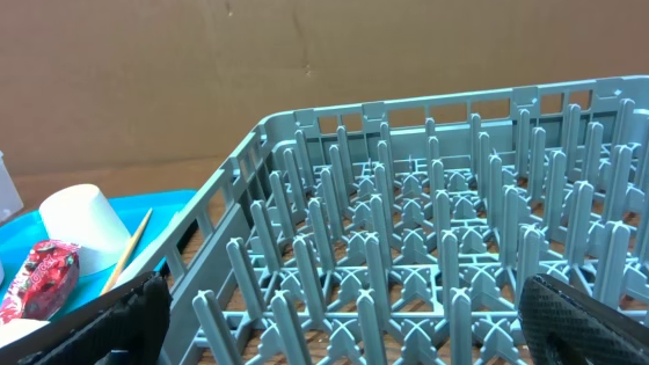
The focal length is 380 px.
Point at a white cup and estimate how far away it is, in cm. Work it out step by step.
Position in the image: (84, 224)
Endpoints: (60, 191), (109, 265)
Size in the image = sqrt((109 - 60)^2 + (265 - 191)^2) = 89 px
Real size: about 9.9 cm
Distance from the camera = focal length * real size / size in the image = 380 * 9.9 / 89 = 42.3 cm
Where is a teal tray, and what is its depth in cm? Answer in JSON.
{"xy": [21, 232], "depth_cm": 52.5}
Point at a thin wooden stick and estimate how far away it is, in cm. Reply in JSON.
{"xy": [145, 220], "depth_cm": 49.1}
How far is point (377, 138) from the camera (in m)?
0.493
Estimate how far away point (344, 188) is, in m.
0.436
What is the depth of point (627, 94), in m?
0.429
